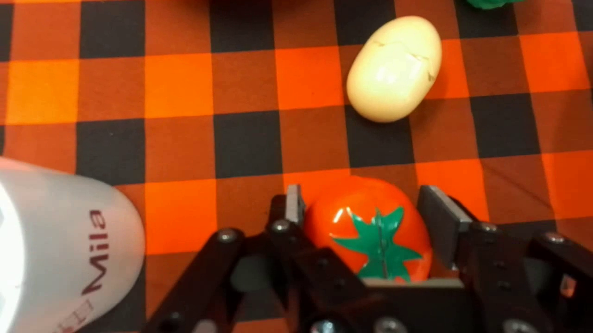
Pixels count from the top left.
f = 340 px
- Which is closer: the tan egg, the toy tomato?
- The toy tomato
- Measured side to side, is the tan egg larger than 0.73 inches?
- Yes
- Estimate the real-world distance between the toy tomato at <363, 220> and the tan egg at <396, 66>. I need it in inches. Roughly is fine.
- Approx. 3 inches
